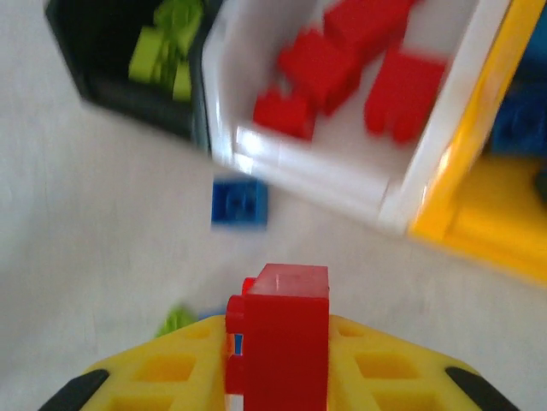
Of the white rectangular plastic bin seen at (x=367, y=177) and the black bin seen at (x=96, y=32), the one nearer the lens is the white rectangular plastic bin.
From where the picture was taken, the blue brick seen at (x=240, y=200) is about 8.4 inches away.
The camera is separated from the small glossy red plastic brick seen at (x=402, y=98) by 7.0 inches.
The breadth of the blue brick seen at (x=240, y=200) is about 1.4 inches.
